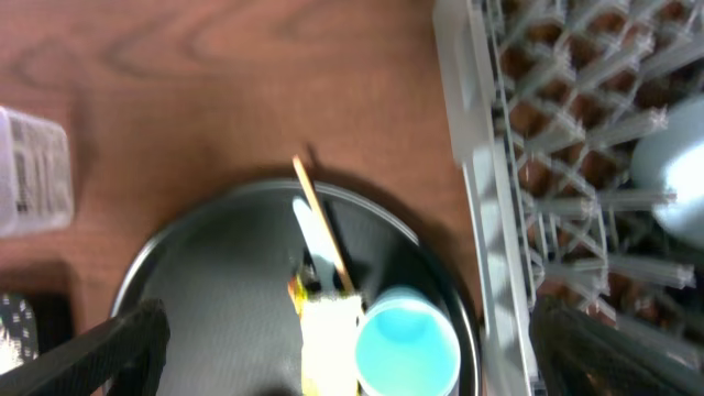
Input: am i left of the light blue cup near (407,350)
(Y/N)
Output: Y
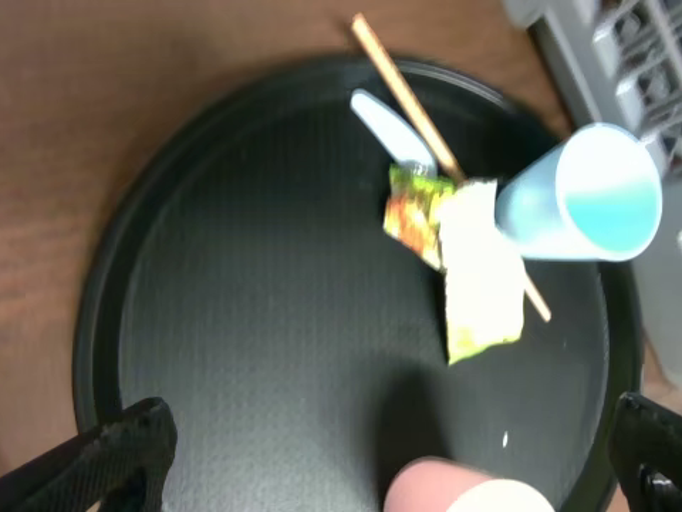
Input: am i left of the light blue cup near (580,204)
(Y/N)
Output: Y
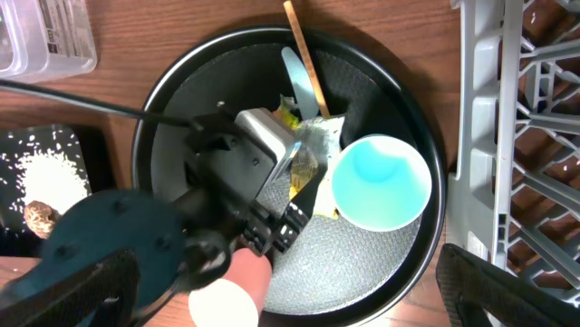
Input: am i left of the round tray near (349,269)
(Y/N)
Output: Y
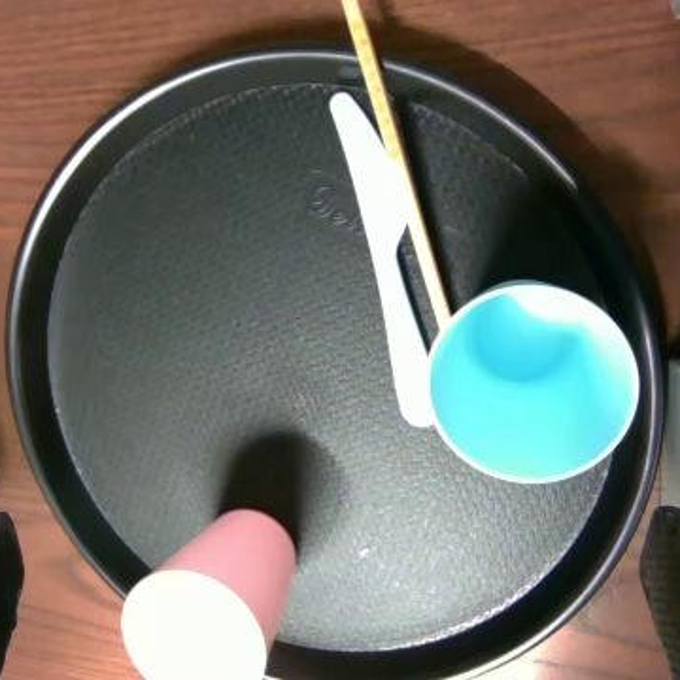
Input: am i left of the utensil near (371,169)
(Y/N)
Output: Y
